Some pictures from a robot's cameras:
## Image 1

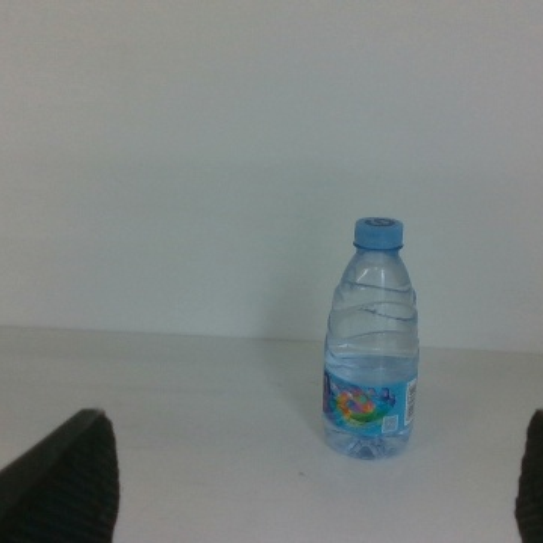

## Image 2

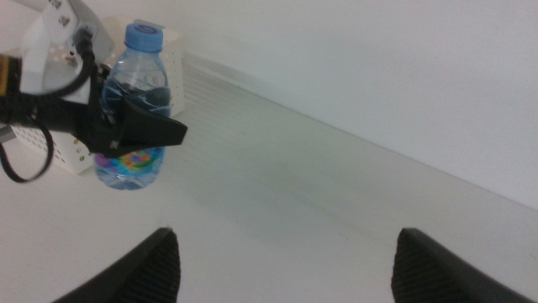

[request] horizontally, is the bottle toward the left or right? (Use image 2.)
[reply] left
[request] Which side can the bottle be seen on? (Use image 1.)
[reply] right
